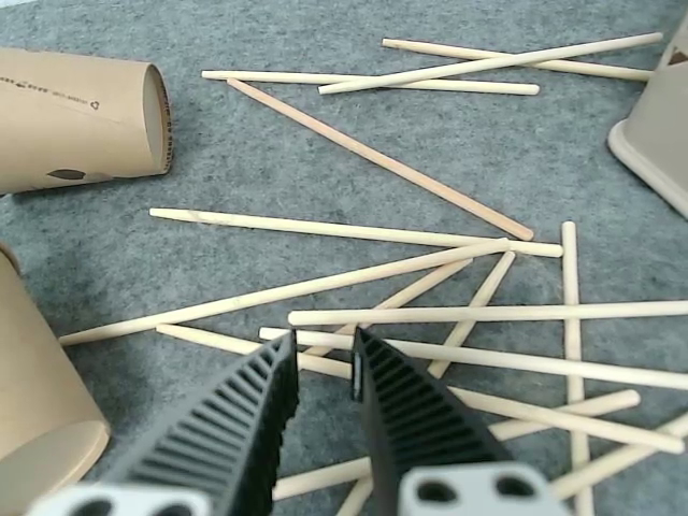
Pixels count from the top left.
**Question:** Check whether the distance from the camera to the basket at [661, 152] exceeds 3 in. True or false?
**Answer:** True.

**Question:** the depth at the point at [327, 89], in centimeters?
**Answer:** Somewhere near 25.5 cm.

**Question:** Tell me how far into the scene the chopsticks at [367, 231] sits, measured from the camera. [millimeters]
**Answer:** About 215 mm.

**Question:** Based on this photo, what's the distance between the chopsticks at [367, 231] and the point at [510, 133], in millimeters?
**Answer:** They're about 91 mm apart.

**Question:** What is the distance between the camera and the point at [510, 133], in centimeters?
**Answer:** Looks like 24.0 cm.

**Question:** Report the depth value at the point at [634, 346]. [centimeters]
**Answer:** About 18.6 cm from the camera.

